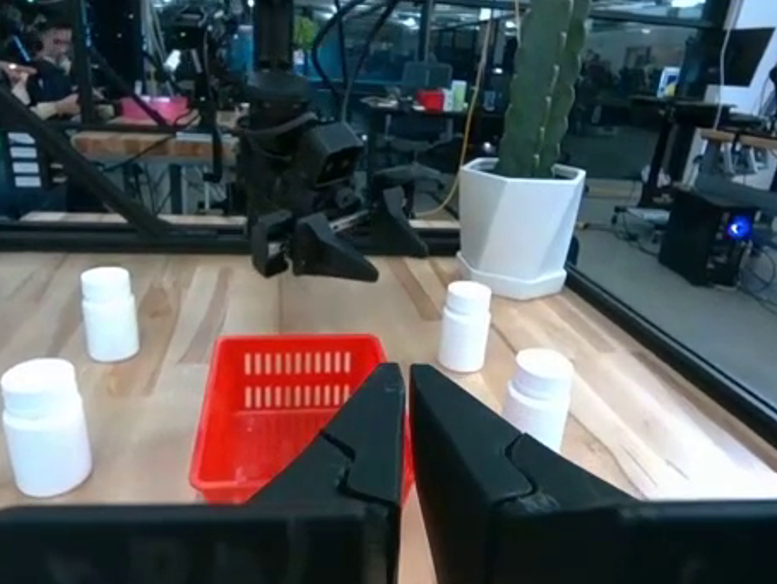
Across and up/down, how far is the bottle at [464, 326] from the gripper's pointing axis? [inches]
Right 2.8 inches, then down 5.0 inches.
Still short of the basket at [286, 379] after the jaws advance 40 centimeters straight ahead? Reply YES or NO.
NO.
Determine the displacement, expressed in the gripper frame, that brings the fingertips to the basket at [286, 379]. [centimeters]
Left 6.7 centimeters, then down 13.8 centimeters, then forward 25.7 centimeters.
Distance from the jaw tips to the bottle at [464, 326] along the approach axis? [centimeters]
~32.8 centimeters.
